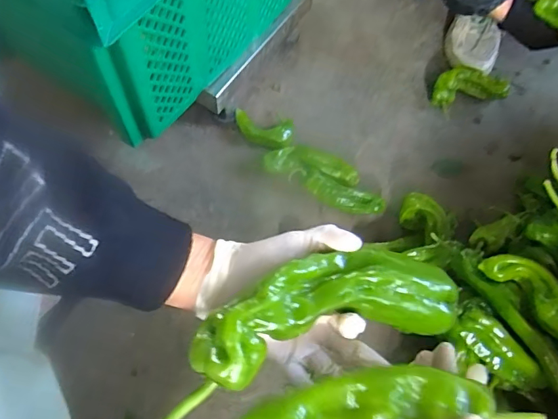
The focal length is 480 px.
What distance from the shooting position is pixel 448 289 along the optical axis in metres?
0.359

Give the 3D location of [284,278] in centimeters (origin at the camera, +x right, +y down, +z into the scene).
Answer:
(0.4, 4.8, 33.3)

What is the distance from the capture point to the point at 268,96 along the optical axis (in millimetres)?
902

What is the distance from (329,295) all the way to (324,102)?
621mm

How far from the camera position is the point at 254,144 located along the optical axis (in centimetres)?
83.8

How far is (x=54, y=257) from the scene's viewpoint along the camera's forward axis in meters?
0.308

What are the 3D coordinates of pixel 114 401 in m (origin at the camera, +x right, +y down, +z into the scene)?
(-0.218, 0.255, 0.634)

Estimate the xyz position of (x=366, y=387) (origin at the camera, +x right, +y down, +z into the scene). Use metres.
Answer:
(0.062, 0.125, 0.336)

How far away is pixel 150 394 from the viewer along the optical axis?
641mm

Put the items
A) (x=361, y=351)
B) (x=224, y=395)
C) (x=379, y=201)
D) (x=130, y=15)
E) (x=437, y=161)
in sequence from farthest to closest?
(x=437, y=161), (x=379, y=201), (x=224, y=395), (x=130, y=15), (x=361, y=351)

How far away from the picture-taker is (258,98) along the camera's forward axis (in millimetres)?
899

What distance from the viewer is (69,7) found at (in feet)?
1.413

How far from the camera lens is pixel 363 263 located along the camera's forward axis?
1.173 feet

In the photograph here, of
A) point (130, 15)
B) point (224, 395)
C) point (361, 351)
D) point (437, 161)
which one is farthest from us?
point (437, 161)

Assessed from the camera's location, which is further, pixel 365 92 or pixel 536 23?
pixel 365 92

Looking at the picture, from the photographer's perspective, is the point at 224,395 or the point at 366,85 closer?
the point at 224,395

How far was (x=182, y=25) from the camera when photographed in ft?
1.930

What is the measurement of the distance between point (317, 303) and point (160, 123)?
44.2 centimetres

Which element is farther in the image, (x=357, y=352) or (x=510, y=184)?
(x=510, y=184)

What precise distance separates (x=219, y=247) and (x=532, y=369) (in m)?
0.376

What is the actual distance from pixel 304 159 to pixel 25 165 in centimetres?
54.1

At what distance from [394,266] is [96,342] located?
1.569 feet

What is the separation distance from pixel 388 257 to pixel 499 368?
0.269 metres
